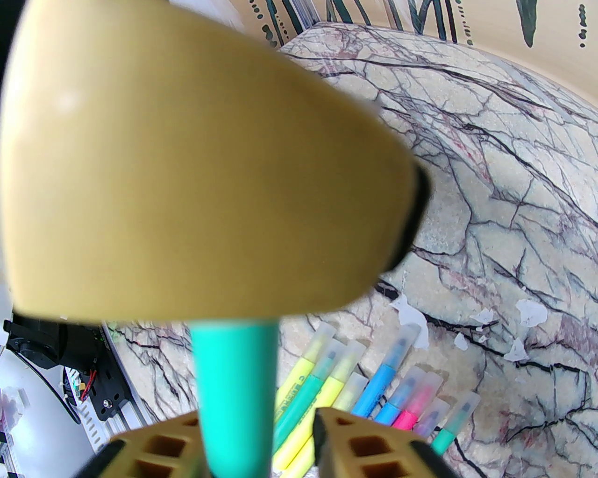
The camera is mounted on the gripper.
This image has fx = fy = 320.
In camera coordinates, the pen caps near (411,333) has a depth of 0.230 metres.
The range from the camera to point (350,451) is 0.062 metres.
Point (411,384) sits 0.203 metres from the camera.
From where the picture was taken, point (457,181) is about 0.272 metres away.
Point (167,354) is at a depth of 0.320 metres.
